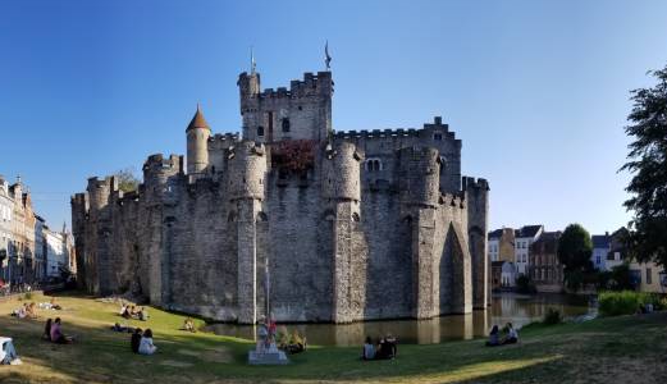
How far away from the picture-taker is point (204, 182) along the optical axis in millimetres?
44205

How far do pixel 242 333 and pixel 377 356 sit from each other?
15.4 m

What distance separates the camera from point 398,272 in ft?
150

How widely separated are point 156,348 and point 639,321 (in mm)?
19383

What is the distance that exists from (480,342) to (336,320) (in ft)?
51.9

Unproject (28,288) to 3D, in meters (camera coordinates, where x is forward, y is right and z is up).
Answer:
(43.68, -21.35, -6.77)

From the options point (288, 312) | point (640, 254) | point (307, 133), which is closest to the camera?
point (640, 254)

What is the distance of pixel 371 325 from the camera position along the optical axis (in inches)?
1629

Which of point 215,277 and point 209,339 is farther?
point 215,277

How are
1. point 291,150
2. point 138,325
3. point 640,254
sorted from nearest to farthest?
point 640,254
point 138,325
point 291,150

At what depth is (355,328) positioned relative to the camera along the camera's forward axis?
132 ft

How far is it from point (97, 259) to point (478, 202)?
34.1m

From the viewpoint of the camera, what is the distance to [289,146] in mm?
55712

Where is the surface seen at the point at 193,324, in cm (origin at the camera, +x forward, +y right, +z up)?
(3766, -839, -796)

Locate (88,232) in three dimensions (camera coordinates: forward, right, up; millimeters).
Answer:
(57331, -22412, -3693)

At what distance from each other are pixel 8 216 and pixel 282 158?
31841 mm

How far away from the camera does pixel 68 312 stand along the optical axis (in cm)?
3352

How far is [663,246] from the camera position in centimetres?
2644

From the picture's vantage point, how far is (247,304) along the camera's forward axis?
40604 mm

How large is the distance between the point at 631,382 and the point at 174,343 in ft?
64.2

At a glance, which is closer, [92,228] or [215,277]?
[215,277]

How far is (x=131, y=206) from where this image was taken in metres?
50.0
